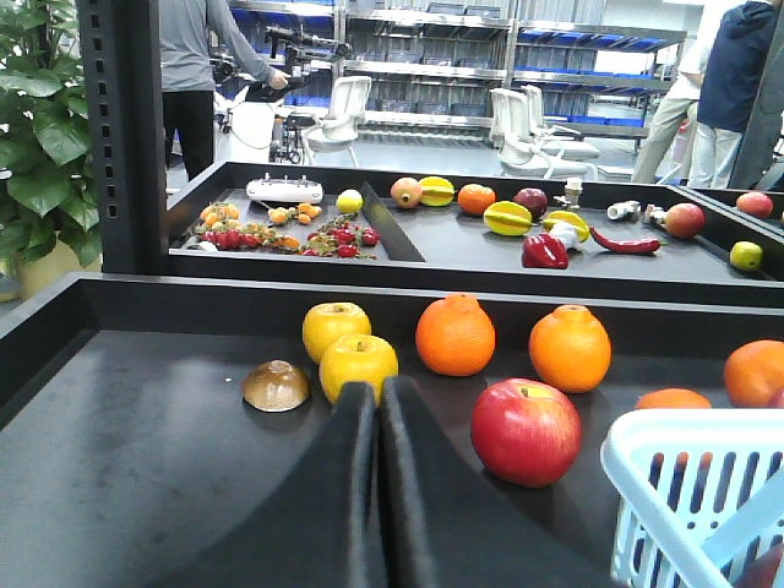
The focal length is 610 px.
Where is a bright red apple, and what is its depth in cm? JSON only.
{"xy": [527, 428], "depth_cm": 50.3}
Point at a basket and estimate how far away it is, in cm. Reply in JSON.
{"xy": [698, 474], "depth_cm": 39.8}
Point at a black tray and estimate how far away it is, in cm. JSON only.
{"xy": [137, 466], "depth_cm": 52.1}
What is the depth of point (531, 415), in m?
0.508
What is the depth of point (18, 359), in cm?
61.8
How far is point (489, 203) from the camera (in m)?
1.380
